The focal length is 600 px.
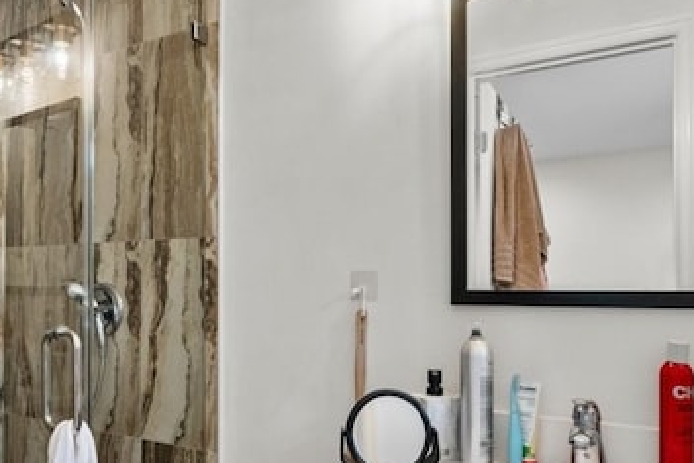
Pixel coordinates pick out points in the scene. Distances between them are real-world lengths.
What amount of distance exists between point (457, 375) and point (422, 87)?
25.7 inches

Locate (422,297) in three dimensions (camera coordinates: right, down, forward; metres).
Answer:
(0.17, 0.15, 1.37)

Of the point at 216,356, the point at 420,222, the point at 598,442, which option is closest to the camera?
the point at 598,442

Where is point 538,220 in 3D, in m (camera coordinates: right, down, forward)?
(0.39, -0.02, 1.27)

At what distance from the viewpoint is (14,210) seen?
1.78 metres

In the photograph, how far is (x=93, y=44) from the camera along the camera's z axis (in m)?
1.63

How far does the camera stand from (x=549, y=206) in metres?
1.26

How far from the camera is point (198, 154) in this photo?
169 cm

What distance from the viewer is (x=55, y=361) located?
62.6 inches

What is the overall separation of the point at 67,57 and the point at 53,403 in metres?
0.95

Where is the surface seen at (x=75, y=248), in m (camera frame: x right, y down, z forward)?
(-0.74, 0.05, 1.59)

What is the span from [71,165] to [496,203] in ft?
3.70

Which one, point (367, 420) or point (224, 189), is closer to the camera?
point (367, 420)

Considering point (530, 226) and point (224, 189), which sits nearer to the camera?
point (530, 226)

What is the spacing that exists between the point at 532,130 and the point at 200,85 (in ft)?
3.04

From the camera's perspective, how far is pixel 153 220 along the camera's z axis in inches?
65.3

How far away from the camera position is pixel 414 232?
54.9 inches

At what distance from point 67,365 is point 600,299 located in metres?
1.31

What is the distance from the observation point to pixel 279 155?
160 cm

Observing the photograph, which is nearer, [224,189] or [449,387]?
[449,387]

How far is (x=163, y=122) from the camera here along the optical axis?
1.67 meters

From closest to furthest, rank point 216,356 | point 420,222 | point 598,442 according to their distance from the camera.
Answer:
point 598,442
point 420,222
point 216,356

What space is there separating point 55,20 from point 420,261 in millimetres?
1231
